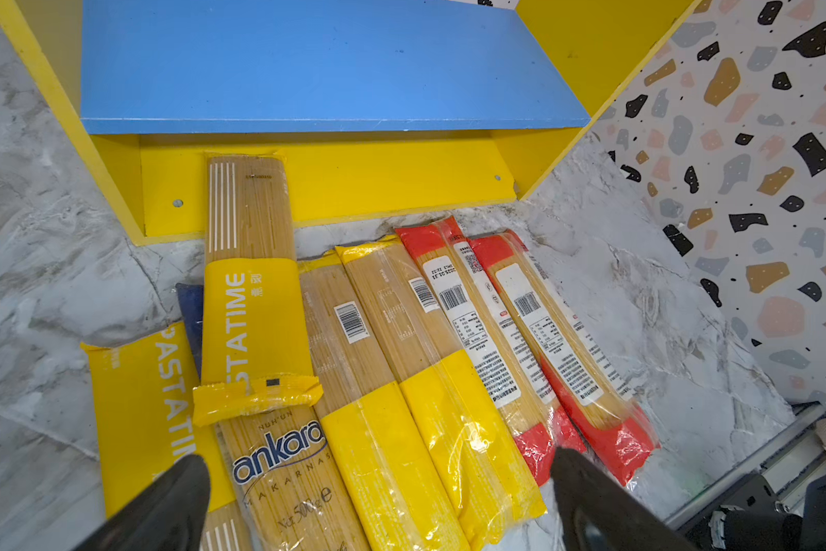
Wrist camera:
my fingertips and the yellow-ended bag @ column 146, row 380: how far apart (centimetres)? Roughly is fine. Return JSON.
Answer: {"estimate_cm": 26}
